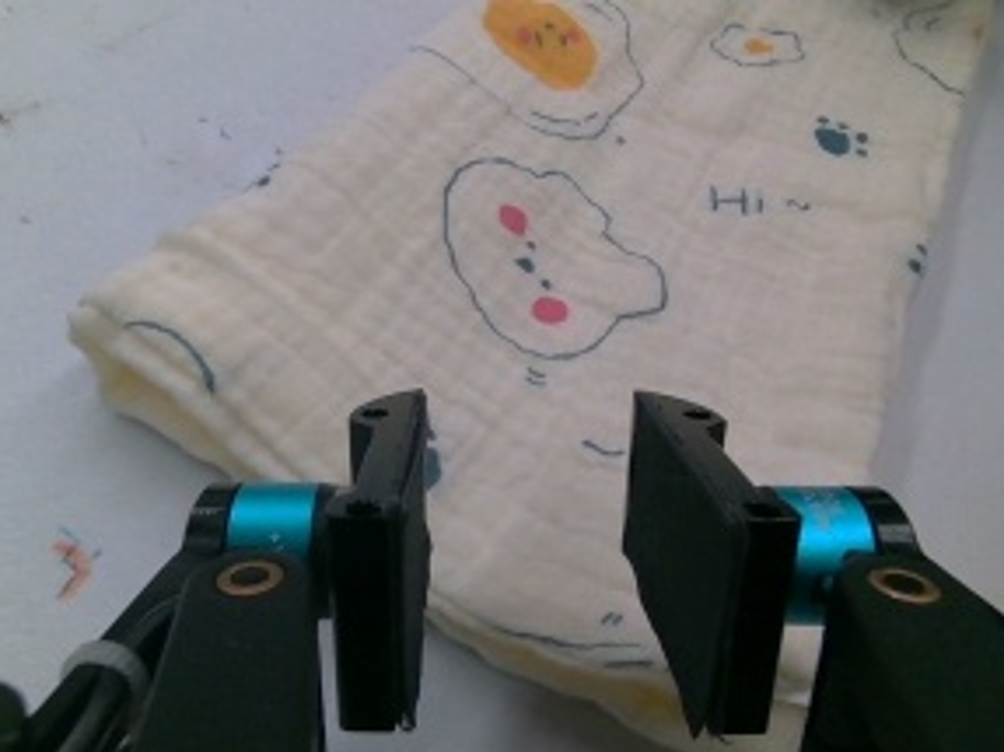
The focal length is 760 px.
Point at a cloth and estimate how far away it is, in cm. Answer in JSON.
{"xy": [610, 211], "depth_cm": 19.7}
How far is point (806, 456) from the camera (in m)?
0.158
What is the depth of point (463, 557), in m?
0.138
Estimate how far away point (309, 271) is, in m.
0.150
